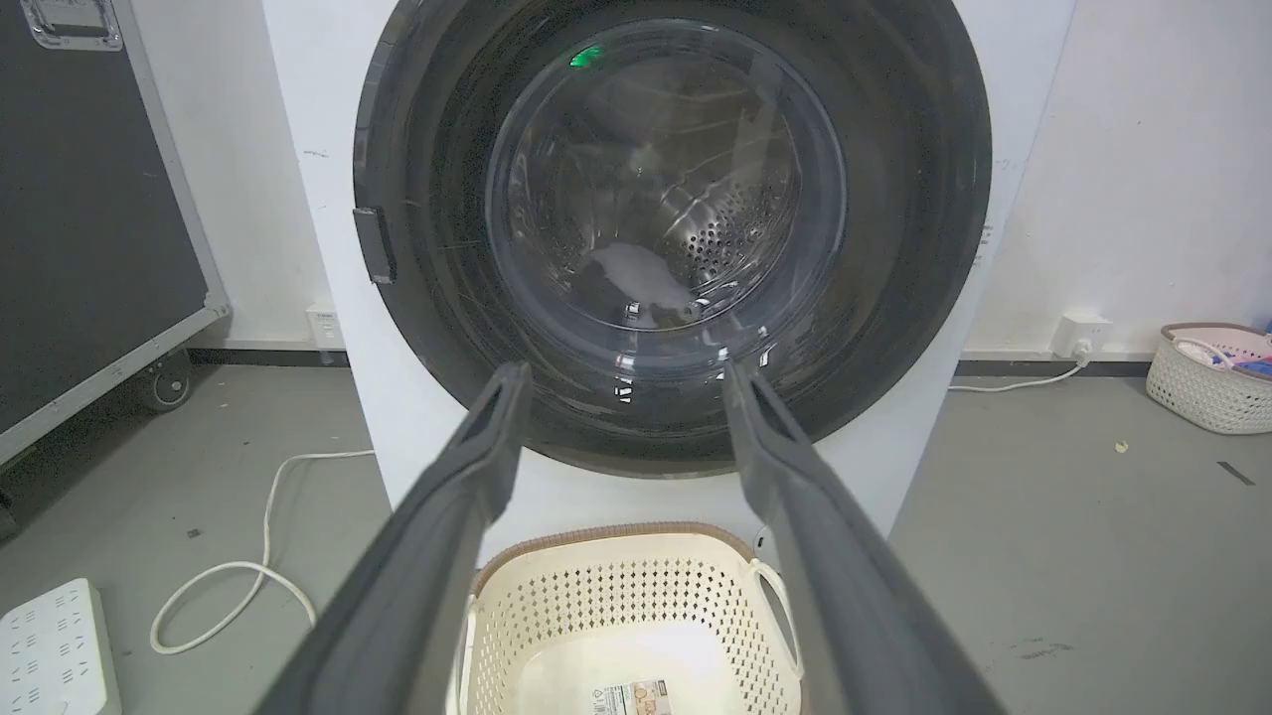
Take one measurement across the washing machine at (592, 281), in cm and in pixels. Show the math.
Physical size ~ 60.1 cm
Edge pixels: (330, 281), (985, 281)
Size in the image = 985 - 330 = 655 px
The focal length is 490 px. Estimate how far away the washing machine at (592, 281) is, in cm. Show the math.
Distance = focal length * physical size / size in the image = 490 * 60.1 / 655 = 45.0 cm
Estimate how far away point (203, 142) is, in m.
0.904
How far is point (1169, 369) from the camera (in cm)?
99.5
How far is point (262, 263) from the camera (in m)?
1.026
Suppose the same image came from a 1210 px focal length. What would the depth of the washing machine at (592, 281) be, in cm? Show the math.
Distance = focal length * physical size / size in the image = 1210 * 60.1 / 655 = 111.0 cm
